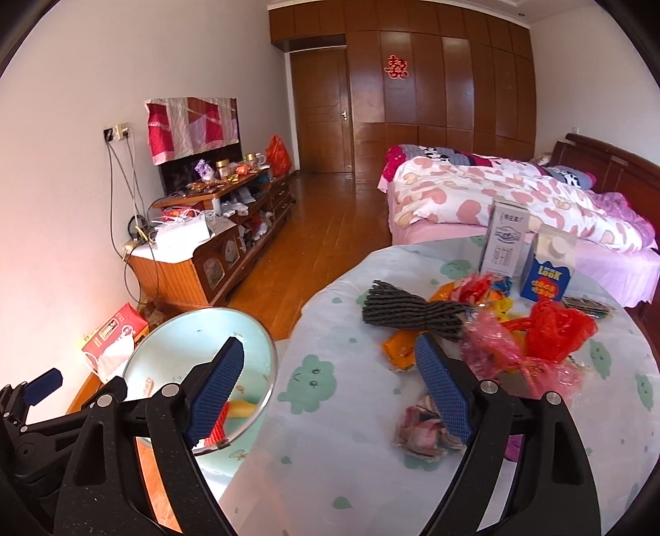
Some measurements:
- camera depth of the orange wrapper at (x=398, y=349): 24.5 cm
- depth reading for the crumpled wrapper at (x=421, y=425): 17.0 cm
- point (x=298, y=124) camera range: 353.0 cm
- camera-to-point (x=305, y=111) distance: 339.9 cm
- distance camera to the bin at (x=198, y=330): 34.9 cm
